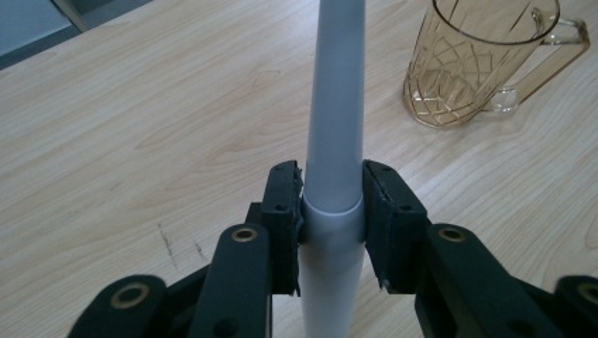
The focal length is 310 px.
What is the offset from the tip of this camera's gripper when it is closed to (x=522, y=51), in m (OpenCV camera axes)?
(0.126, -0.079, 0.070)

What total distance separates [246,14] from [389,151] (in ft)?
0.751

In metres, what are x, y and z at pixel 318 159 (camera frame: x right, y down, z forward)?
(0.006, -0.003, 0.090)

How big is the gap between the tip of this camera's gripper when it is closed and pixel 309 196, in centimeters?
2.3

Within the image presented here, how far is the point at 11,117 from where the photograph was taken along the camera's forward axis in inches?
11.98

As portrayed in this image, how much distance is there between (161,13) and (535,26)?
0.368 metres

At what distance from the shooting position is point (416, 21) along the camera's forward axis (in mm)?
330

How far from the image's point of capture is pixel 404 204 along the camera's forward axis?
78mm

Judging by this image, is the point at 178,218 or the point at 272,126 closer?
the point at 178,218

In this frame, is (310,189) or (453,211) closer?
(310,189)

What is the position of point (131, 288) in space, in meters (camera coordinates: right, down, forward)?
(-0.033, 0.023, 0.060)

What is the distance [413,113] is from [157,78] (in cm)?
25.8

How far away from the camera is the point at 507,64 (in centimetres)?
19.3

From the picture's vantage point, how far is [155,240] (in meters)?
0.245

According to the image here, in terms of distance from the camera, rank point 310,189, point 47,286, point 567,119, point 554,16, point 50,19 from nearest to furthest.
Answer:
point 310,189 → point 554,16 → point 47,286 → point 567,119 → point 50,19

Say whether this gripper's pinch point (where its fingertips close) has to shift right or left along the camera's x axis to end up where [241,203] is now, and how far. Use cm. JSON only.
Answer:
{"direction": "left", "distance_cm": 5.7}

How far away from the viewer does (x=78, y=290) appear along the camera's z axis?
9.10 inches

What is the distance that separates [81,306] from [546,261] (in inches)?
13.59

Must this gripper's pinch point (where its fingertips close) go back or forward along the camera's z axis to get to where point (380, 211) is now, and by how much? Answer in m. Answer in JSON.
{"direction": "back", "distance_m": 0.030}

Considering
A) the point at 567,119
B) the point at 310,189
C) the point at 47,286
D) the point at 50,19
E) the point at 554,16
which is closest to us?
the point at 310,189

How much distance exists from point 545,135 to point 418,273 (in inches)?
10.56

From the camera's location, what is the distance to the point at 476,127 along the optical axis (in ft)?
0.891

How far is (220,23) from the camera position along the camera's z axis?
345 mm

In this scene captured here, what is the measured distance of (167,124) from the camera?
0.291 meters

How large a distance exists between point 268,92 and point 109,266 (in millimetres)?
203

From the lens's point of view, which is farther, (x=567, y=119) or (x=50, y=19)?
(x=50, y=19)

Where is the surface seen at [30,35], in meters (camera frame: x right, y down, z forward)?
(-0.995, -0.494, 1.126)
